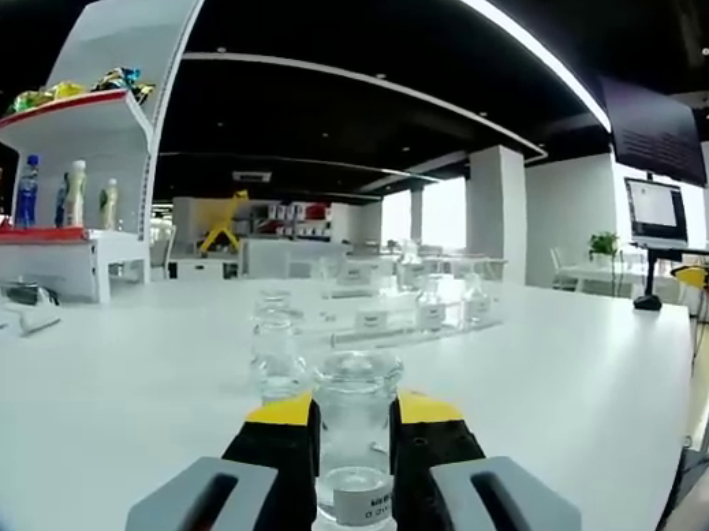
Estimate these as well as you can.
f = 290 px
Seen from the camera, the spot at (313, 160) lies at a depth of 206.3 in.
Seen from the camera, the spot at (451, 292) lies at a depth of 19.3 in.
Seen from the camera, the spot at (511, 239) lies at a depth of 162.8 in.
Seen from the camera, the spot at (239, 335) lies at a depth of 16.7 in.
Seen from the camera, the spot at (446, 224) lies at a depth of 223.2 in.
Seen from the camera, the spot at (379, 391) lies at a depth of 3.6 in.
